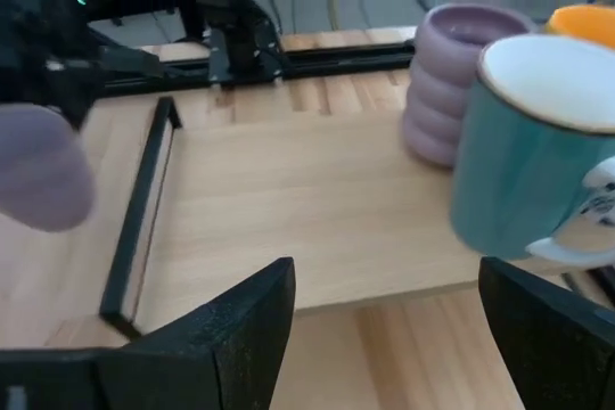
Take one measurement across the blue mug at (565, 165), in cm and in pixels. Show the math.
Physical span ≈ 13.3 cm
Opposite edges: (556, 260), (578, 40)
Span in the image = √((578 − 556)² + (260 − 40)²) = 221 px
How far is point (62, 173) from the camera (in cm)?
32.5
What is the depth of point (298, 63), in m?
0.701
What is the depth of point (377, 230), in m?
0.273
